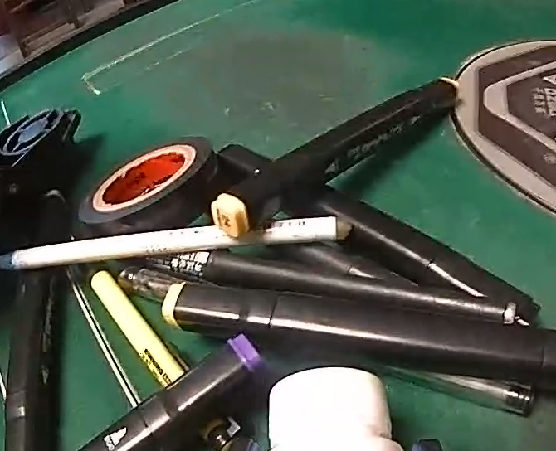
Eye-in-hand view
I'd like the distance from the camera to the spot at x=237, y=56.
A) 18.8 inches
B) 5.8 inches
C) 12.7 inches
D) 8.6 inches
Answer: C) 12.7 inches
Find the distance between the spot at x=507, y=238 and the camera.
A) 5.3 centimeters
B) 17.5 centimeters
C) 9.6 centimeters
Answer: B) 17.5 centimeters
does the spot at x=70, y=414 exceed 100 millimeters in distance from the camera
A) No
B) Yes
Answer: B) Yes
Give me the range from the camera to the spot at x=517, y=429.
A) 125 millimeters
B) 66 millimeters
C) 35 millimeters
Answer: A) 125 millimeters
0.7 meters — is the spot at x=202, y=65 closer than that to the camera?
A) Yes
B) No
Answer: A) Yes
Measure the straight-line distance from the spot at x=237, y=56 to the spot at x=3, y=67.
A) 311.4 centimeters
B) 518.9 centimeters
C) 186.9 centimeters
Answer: A) 311.4 centimeters
